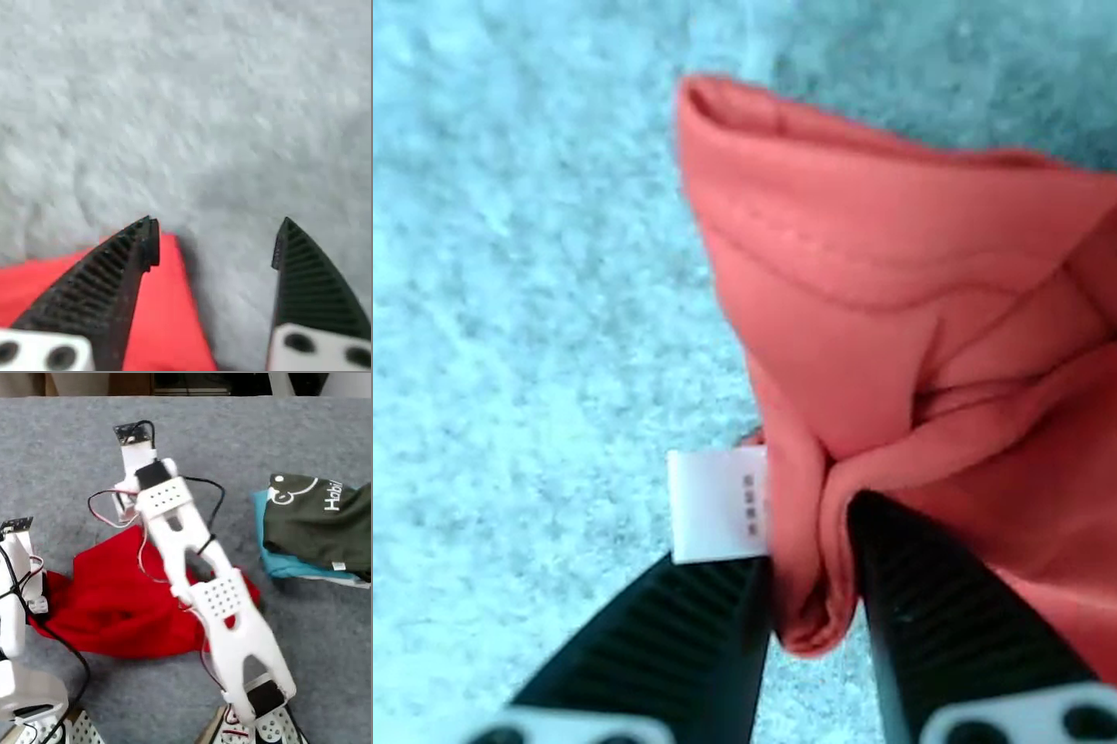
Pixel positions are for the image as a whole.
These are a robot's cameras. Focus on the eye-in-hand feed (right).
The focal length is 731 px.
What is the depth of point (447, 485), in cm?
14.1
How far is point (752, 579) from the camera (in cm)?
10.5
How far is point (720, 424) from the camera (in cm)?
13.9
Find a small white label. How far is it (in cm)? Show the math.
Pixel: (718, 504)
Edges: (716, 449), (722, 560)
Size in pixels = √((722 − 716)² + (560 − 449)²) = 111 px
Physical size ≈ 1.7 cm
Distance = focal length × physical size ÷ size in pixels = 731 × 1.7 ÷ 111 = 11.2 cm
